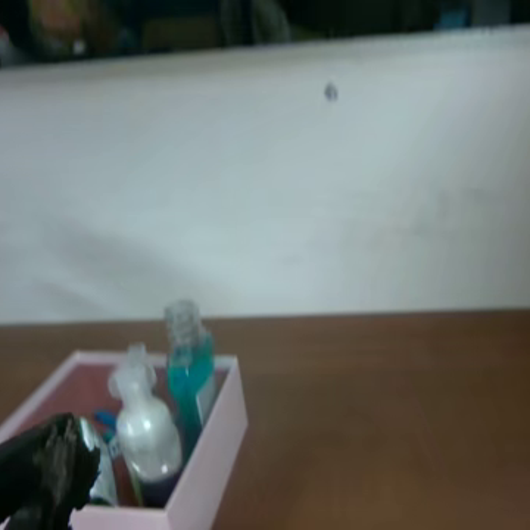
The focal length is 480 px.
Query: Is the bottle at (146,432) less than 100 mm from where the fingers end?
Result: No
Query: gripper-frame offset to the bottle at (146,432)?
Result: 130 mm to the left, 203 mm down, 211 mm forward
